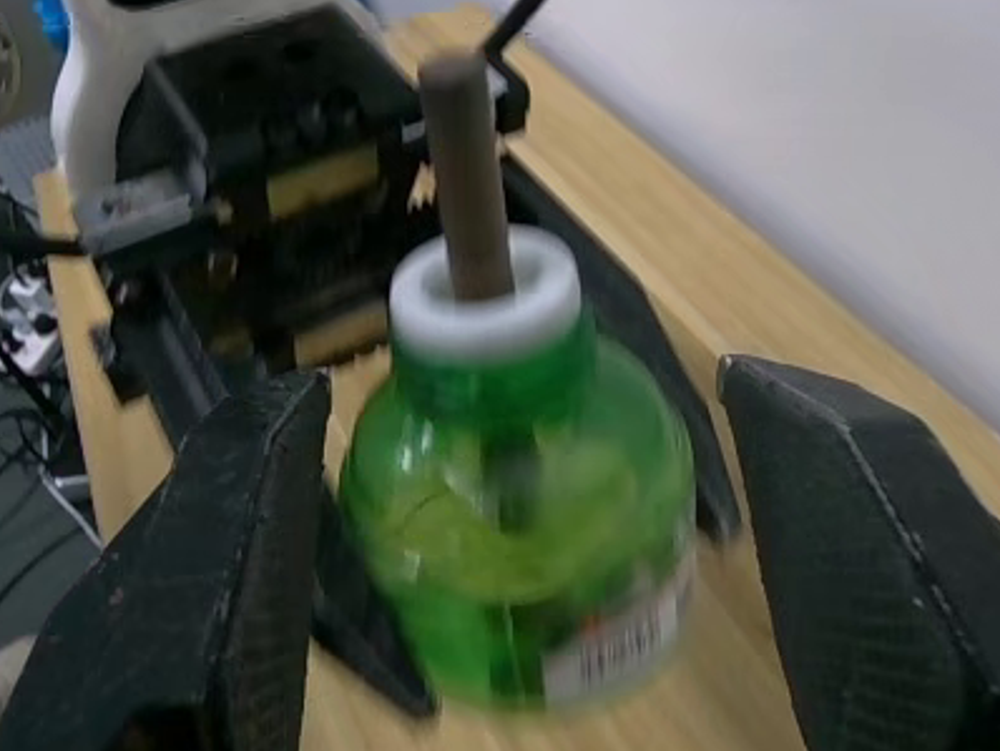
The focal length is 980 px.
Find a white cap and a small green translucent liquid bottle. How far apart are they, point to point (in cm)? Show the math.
White cap: at (430, 325), depth ≈ 10.7 cm
Small green translucent liquid bottle: at (521, 480), depth ≈ 10.9 cm
Difference in the image plane ≈ 2.0 cm
Depth difference = 10.9 - 10.7 = 0.2 cm
Total distance = √(difference in the image plane² + depth difference²) = √(2.0² + 0.2²) = 2.0 cm
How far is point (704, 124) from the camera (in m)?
0.439
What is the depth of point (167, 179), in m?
0.155
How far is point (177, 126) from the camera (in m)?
0.150
